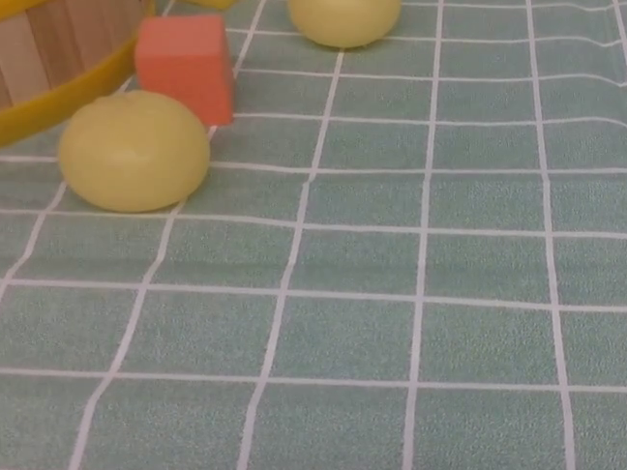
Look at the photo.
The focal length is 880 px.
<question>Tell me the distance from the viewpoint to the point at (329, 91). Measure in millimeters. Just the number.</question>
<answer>423</answer>
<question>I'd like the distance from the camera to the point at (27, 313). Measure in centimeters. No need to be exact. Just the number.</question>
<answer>33</answer>
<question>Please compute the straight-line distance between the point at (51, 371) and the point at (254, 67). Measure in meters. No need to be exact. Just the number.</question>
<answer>0.21</answer>
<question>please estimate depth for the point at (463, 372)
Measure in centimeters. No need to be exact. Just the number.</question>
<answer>27</answer>
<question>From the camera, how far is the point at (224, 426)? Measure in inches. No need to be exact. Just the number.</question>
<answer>11</answer>
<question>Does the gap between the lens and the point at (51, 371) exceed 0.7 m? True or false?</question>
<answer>False.</answer>
